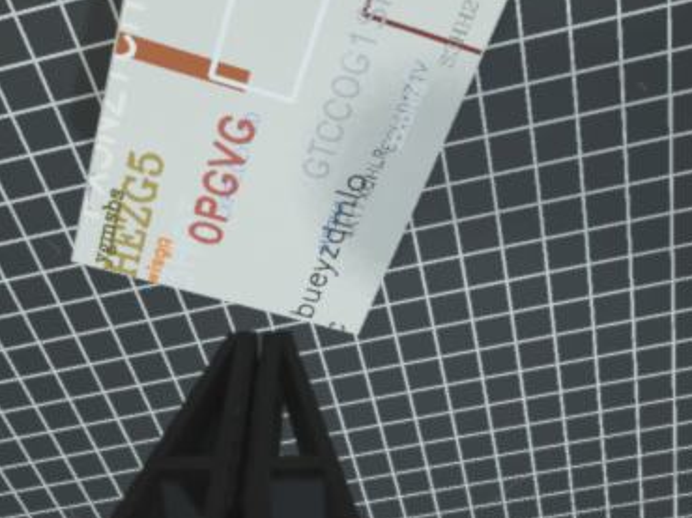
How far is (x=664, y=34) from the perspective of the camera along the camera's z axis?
9.31 inches

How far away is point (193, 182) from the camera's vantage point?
7.77 inches

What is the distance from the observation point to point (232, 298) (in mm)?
220

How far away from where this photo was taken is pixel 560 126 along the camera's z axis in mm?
253

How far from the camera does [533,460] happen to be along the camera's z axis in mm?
346

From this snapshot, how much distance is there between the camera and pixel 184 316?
29.2 centimetres

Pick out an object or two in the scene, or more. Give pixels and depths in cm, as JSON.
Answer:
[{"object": "box", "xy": [290, 47], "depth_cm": 17.7}]

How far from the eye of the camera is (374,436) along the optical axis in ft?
1.094

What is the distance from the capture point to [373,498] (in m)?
0.356
